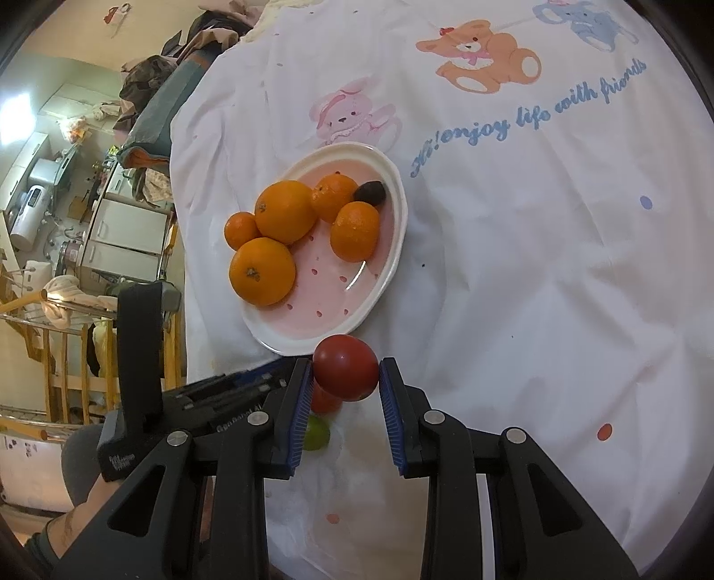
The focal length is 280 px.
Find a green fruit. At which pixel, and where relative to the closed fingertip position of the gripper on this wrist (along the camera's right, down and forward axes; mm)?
(317, 434), offset (-24, 70, 66)

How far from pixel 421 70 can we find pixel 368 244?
192 mm

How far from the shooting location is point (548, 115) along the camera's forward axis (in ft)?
0.421

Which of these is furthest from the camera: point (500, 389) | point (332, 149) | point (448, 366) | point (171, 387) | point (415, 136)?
point (171, 387)

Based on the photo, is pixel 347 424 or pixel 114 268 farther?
pixel 114 268

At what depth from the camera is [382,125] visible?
222 mm

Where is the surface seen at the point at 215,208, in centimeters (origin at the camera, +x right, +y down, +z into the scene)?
(-19.6, -13.2, 36.3)

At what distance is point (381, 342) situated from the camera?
0.193 meters

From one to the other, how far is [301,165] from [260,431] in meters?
0.261

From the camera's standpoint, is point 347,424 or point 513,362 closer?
point 513,362

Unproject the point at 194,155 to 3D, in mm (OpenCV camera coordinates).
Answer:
(-285, -264, 408)

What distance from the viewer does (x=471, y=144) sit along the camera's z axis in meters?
0.157

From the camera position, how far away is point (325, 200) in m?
0.214

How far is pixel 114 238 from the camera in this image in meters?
1.729

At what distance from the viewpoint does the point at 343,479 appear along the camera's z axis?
181 millimetres

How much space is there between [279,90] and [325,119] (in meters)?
0.127

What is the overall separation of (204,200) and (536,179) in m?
0.433

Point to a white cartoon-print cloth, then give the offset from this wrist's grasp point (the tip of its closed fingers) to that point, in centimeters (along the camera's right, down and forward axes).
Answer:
(535, 267), offset (11.2, -5.4, 0.7)

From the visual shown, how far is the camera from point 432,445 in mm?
70

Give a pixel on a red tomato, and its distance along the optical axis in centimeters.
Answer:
(346, 372), 11.3 centimeters
